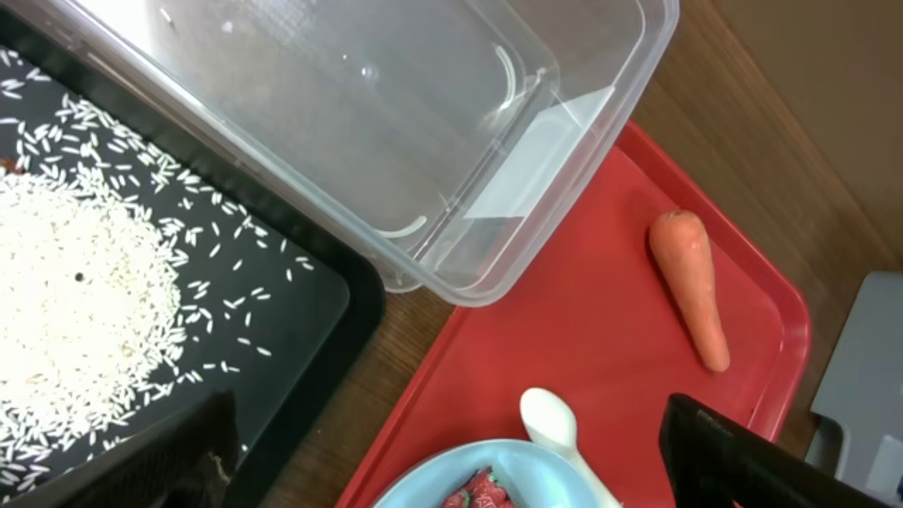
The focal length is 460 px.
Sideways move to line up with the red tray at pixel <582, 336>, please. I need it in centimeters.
It comes to 8.9 cm to the right.

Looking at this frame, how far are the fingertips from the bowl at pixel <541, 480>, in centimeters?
About 23.4 cm from the bowl at pixel <541, 480>.

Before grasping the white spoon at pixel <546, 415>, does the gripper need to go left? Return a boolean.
false

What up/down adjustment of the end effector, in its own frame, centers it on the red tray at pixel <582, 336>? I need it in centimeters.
The gripper's vertical error to the red tray at pixel <582, 336>, expressed in its own frame, is 11.7 cm down.

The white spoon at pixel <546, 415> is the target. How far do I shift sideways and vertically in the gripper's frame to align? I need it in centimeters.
Shift 6.1 cm to the right and 15.0 cm down.

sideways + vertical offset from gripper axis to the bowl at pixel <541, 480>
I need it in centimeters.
The sideways and vertical offset from the gripper's axis to the bowl at pixel <541, 480> is 5.7 cm to the right and 18.7 cm down.

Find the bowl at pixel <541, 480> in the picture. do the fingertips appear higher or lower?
In the picture, the fingertips appear higher than the bowl at pixel <541, 480>.

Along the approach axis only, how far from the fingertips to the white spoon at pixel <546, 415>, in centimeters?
14.8 cm from the fingertips.

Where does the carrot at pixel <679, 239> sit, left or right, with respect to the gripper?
Right for the carrot at pixel <679, 239>.

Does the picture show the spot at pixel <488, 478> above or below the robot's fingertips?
The spot at pixel <488, 478> appears below the robot's fingertips in the picture.

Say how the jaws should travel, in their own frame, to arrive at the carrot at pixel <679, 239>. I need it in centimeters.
The fingertips will meet the carrot at pixel <679, 239> after a gripper-frame move of 15.3 cm to the right, 5.4 cm down and 21.1 cm forward.

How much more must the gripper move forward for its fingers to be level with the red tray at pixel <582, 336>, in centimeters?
18.8 cm or so.

